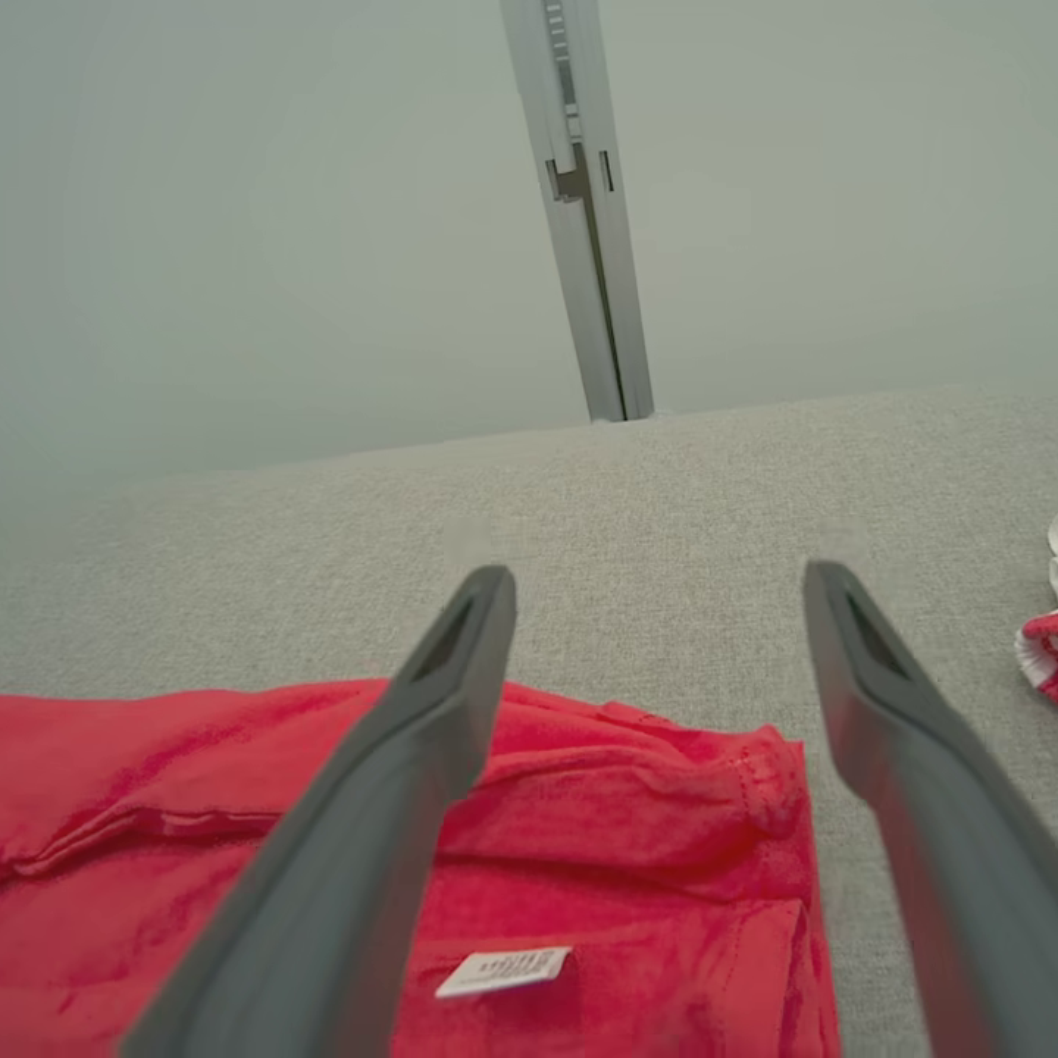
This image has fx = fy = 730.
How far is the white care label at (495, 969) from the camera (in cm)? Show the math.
Physical size ≈ 2.7 cm
Edge pixels: (449, 977), (565, 958)
Size in the image = √((565 - 449)² + (977 - 958)²) = 118 px
Depth = focal length · physical size / size in the image = 730 · 2.7 / 118 = 16.7 cm
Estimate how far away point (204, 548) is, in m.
0.414
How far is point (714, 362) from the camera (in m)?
0.761
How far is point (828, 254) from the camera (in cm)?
69.1
